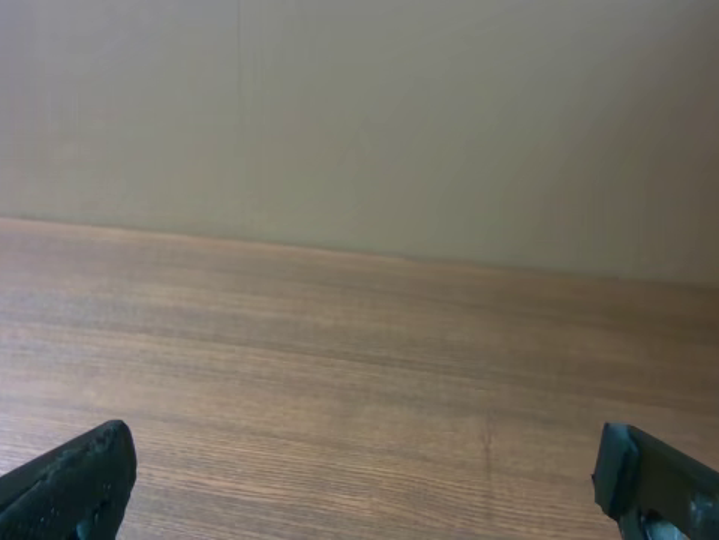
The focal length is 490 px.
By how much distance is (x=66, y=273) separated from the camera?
0.55 m

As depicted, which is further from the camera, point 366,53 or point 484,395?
point 366,53

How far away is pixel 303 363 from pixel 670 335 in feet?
1.24

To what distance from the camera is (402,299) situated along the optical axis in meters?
0.53

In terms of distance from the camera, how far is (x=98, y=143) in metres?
0.63

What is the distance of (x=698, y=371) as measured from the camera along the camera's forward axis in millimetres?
439

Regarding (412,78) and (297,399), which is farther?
(412,78)

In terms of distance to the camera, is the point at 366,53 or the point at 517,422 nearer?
the point at 517,422

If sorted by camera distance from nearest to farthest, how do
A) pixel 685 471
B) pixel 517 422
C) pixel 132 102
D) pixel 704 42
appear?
1. pixel 685 471
2. pixel 517 422
3. pixel 704 42
4. pixel 132 102

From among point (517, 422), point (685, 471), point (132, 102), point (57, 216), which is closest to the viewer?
point (685, 471)

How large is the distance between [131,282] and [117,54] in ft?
0.89

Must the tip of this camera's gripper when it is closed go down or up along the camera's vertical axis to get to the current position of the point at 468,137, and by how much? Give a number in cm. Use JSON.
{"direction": "up", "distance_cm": 19.1}

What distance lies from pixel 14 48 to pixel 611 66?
692mm

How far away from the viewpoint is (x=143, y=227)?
670 mm

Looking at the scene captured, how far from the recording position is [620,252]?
0.60m

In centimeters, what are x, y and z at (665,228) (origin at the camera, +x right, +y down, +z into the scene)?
(37.7, -5.1, 58.3)

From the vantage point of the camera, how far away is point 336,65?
551mm

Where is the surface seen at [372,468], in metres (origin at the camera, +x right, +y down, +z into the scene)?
(0.009, 0.133, 0.325)

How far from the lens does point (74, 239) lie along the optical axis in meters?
0.63

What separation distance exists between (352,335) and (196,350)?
14.1 cm

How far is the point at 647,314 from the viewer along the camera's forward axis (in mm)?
530

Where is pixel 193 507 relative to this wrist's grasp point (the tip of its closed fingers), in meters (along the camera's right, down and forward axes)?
(-0.101, 0.107, 0.197)

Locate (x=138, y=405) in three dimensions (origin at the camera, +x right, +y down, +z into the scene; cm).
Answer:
(-16.5, 10.1, 36.7)

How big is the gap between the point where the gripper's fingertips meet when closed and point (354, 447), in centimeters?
26.1

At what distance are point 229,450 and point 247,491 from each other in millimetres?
37

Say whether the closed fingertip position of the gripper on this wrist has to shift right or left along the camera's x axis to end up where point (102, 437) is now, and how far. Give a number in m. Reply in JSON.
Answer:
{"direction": "left", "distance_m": 0.047}

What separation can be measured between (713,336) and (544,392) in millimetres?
237
